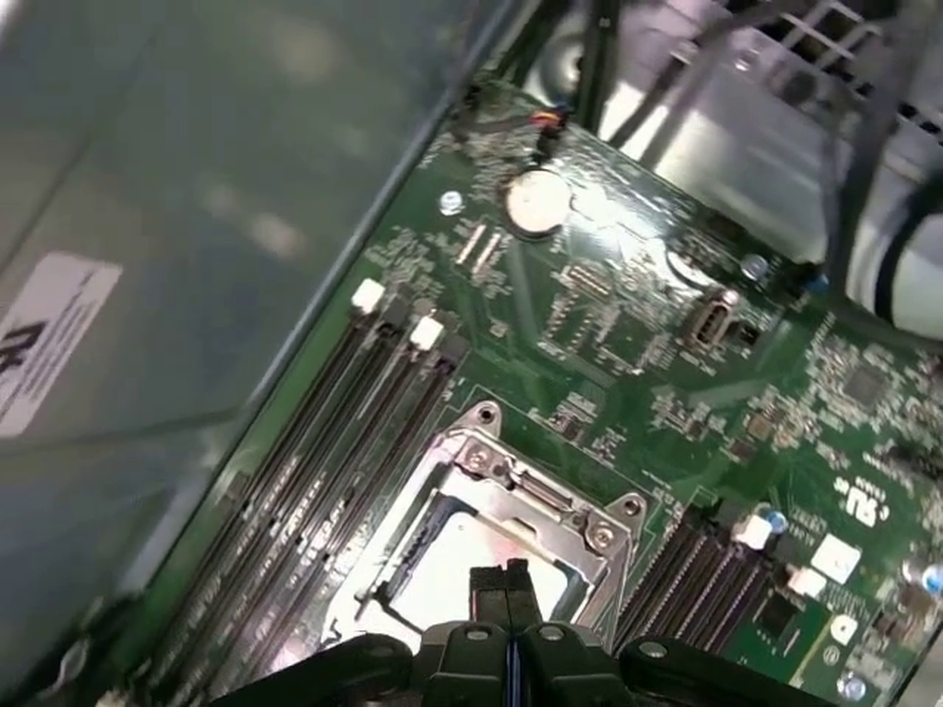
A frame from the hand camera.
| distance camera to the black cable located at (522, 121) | 190 millimetres |
